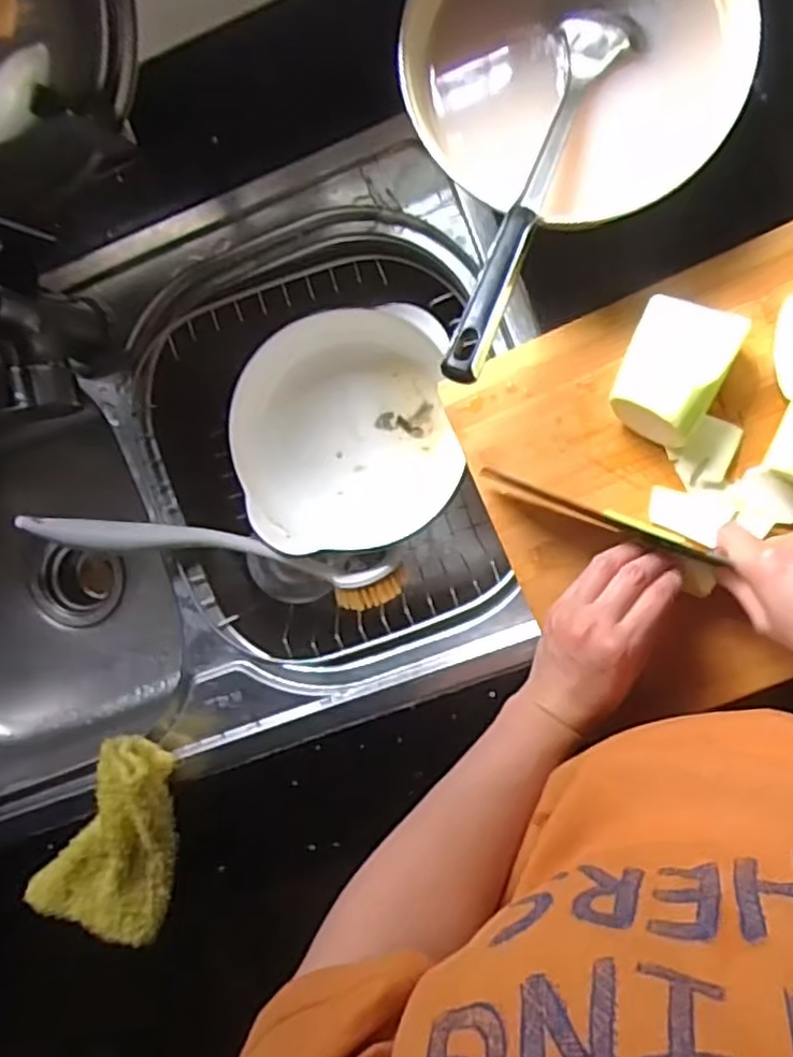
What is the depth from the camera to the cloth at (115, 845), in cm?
58.0
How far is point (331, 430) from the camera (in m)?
0.599
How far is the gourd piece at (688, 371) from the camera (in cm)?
48.1
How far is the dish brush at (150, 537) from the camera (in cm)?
59.7
